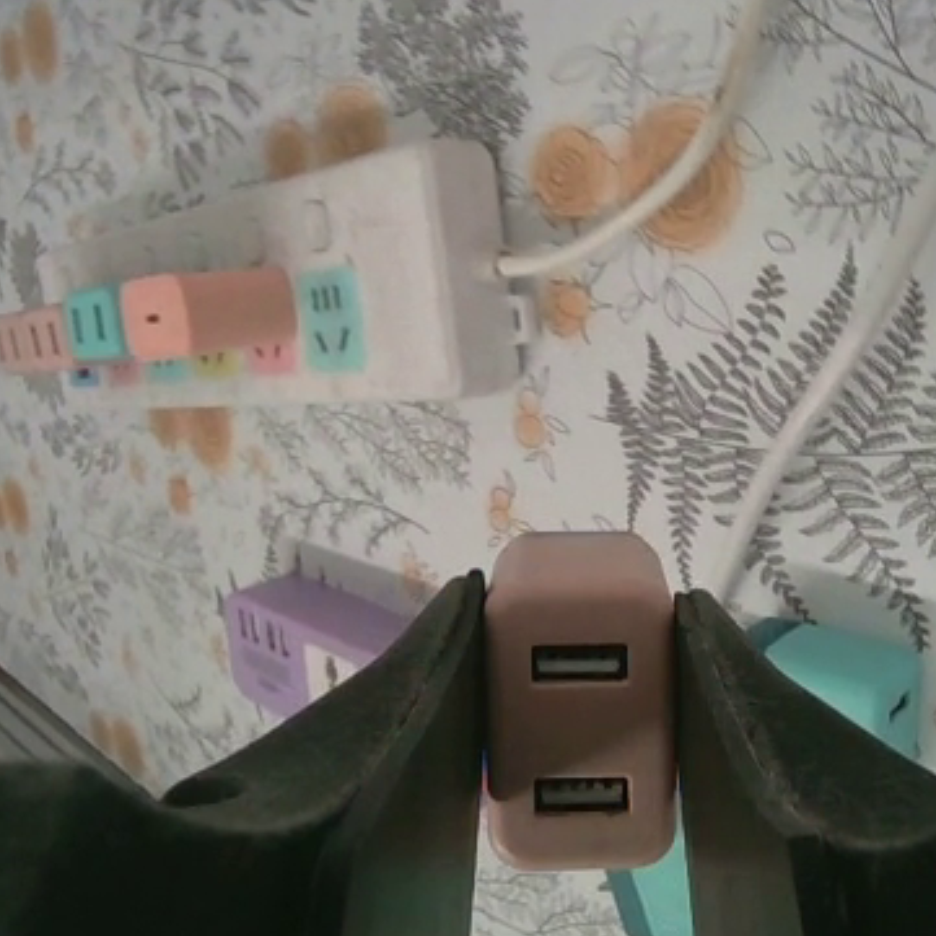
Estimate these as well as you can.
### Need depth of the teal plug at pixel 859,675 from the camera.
0.246 m

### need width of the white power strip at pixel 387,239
0.077 m

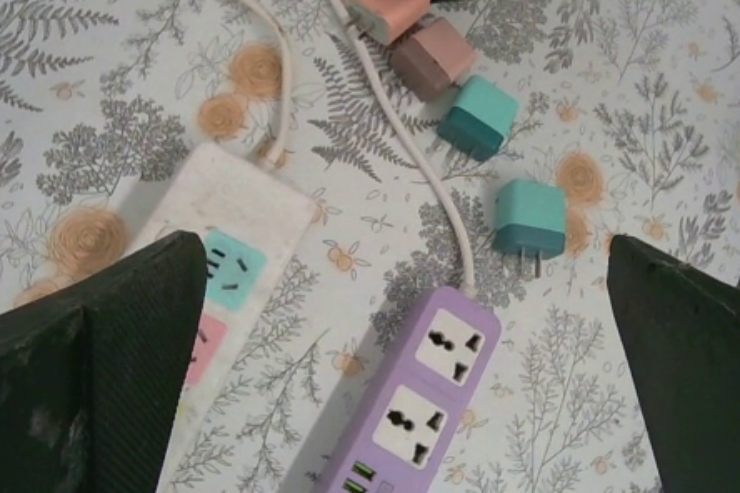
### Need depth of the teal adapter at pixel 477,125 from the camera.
0.433 m

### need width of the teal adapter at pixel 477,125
0.041 m

